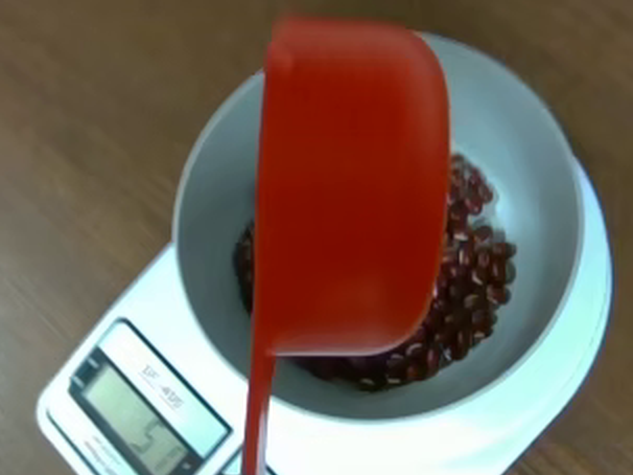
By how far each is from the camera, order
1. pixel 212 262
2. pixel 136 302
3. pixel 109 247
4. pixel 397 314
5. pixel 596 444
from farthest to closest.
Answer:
pixel 109 247 > pixel 136 302 > pixel 596 444 > pixel 212 262 > pixel 397 314

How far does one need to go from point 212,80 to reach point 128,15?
0.202 ft

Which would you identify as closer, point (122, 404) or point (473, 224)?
point (473, 224)

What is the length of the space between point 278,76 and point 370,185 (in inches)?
0.83

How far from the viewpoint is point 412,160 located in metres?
0.099

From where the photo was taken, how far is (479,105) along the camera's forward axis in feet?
0.734

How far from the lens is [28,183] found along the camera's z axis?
1.075ft

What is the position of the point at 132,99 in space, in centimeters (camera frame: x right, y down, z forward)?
(-9.0, -6.7, 33.0)

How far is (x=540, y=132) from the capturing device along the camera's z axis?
0.680 ft

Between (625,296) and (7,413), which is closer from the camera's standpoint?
(625,296)

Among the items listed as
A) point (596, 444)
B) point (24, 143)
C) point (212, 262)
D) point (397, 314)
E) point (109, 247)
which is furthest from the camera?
point (24, 143)

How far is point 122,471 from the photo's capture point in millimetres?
264

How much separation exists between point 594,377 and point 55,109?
0.899ft

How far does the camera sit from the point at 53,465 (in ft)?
0.937

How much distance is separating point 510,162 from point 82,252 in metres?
0.195

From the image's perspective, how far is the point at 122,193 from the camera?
1.041 ft

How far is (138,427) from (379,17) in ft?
0.689

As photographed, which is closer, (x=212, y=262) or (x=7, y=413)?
(x=212, y=262)

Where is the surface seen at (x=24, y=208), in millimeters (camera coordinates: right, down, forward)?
(-144, -14, 324)

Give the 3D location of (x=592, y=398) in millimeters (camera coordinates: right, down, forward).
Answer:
(103, 61, 259)

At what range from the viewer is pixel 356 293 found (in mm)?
98

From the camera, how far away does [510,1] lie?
31.1 centimetres

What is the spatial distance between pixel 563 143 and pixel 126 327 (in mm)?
178
